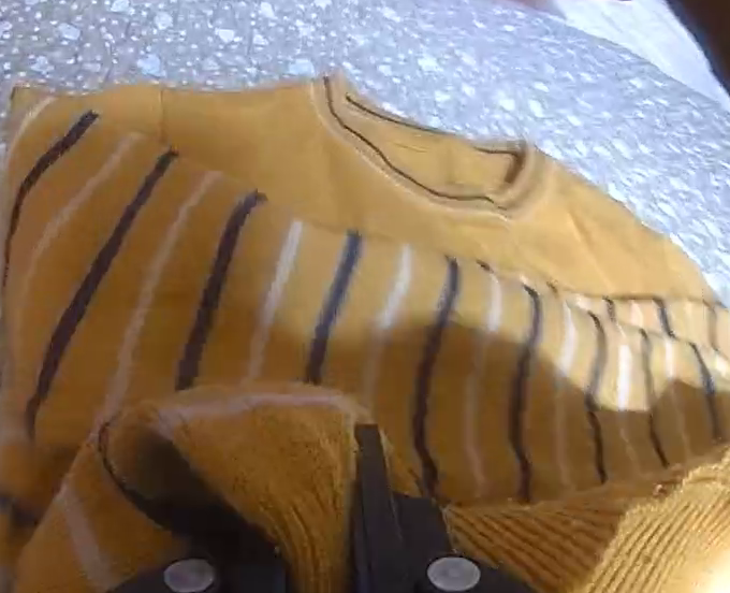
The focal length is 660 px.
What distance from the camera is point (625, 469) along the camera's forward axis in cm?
26.7

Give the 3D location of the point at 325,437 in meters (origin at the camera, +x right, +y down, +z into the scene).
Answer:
(-0.006, 0.024, 0.109)

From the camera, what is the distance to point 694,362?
325 mm

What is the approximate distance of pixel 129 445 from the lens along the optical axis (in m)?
0.108

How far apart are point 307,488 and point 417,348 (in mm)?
151

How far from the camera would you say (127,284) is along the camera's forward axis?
0.202m

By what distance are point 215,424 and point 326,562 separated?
0.031 meters

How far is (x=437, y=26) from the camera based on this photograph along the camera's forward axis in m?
0.431

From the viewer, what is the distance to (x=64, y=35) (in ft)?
0.919

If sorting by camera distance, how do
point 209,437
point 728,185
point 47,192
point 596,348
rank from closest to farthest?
point 209,437
point 47,192
point 596,348
point 728,185

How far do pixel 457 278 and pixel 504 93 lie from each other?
0.205 metres

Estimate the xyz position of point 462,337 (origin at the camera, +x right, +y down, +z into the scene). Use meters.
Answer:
(0.038, 0.016, 0.260)

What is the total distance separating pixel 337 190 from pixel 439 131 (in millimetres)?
92

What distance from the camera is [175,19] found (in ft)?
1.052

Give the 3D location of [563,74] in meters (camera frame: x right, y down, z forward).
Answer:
(0.157, -0.172, 0.483)

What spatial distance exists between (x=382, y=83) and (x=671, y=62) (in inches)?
17.73

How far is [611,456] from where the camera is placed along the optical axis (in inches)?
10.52

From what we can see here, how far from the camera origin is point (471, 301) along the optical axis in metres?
0.269

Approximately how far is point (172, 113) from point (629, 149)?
0.341m

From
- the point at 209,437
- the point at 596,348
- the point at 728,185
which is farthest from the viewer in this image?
the point at 728,185

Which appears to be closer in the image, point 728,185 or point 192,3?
point 192,3

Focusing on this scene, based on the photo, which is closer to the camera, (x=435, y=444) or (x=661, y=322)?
(x=435, y=444)

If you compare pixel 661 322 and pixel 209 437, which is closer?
pixel 209 437
